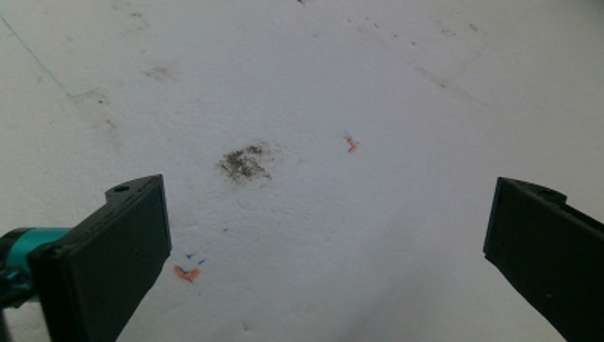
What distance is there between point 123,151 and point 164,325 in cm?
7.7

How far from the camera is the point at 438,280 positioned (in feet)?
0.46

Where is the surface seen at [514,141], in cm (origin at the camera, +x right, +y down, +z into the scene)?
(12.9, -1.8, 20.3)

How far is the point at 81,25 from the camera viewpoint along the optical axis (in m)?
0.18

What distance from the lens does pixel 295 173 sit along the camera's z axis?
15.6 centimetres

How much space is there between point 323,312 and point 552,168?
0.543ft

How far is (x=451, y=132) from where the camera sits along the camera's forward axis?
0.642 ft

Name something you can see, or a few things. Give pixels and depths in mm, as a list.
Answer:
- dark stain [245, 162]: 154 mm

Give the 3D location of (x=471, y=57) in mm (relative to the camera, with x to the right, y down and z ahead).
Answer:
(127, -85, 250)

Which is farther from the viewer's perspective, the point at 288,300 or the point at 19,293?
the point at 288,300

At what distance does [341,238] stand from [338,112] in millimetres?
76

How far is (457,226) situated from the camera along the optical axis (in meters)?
0.16

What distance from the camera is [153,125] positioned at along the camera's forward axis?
6.10 inches

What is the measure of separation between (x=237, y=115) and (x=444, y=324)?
0.13 m

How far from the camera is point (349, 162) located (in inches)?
6.56

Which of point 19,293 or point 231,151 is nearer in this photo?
point 19,293

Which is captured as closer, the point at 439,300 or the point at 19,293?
the point at 19,293

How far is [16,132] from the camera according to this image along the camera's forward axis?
138mm
